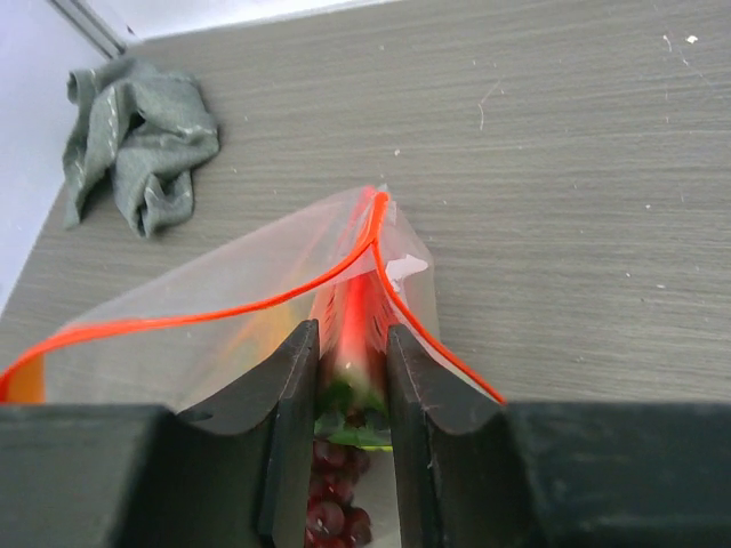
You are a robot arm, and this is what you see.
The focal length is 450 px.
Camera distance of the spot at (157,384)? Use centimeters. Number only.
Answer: 42
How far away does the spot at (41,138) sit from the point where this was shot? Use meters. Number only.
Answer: 0.60
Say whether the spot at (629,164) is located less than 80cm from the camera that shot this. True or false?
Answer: true
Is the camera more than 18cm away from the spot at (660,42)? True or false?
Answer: true
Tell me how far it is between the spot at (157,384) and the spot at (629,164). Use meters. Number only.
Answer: 0.45
